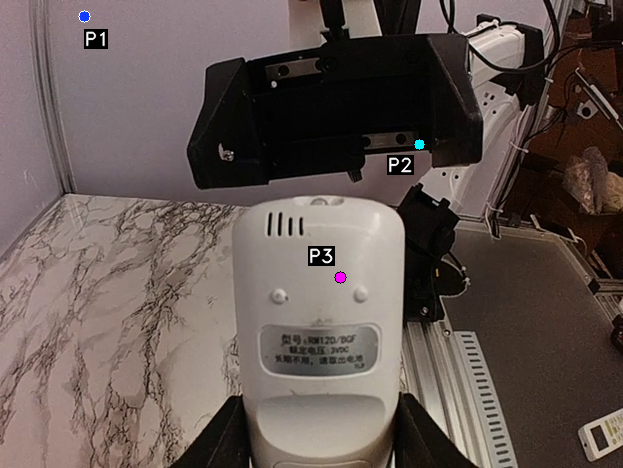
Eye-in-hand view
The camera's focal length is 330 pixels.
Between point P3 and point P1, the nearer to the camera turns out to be point P3.
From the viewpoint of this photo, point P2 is 16.3 centimeters away.
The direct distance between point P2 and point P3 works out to 11.8 centimeters.
